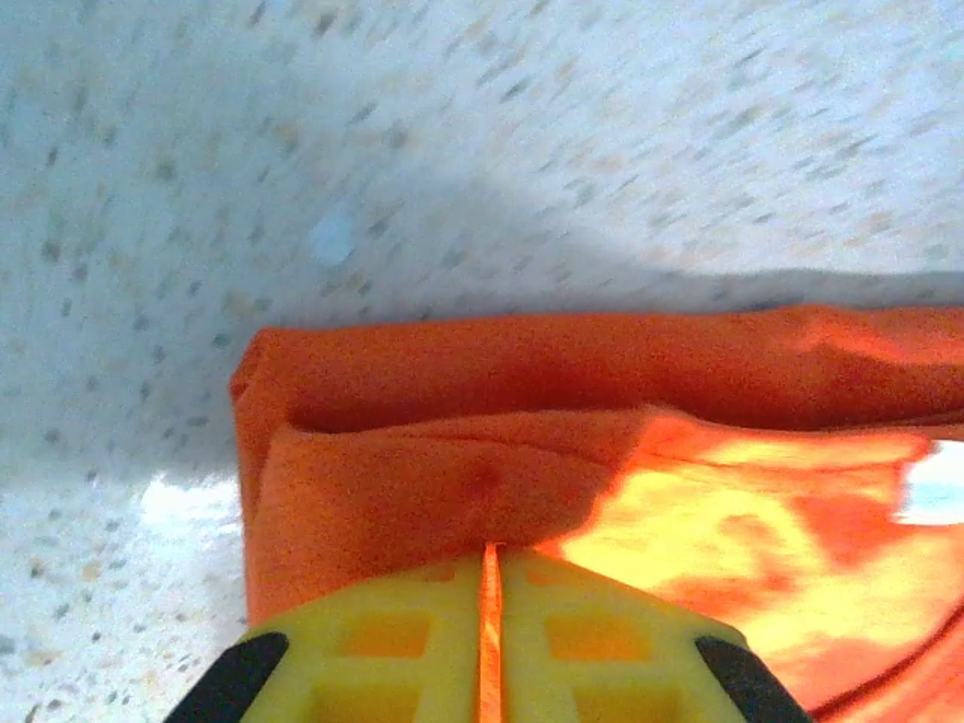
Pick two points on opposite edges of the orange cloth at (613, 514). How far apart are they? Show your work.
True span: about 12.2 cm
Endpoints: (244, 514), (890, 514)
Span in pixels = 890 - 244 = 646 px
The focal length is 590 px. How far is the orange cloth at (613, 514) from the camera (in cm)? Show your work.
Depth = focal length * true span / span in pixels = 590 * 12.2 / 646 = 11.1 cm
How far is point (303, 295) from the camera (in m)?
0.098
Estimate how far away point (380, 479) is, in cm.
9.0
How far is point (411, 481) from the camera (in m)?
0.091
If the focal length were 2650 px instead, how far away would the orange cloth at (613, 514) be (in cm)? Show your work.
Depth = focal length * true span / span in pixels = 2650 * 12.2 / 646 = 50.0 cm
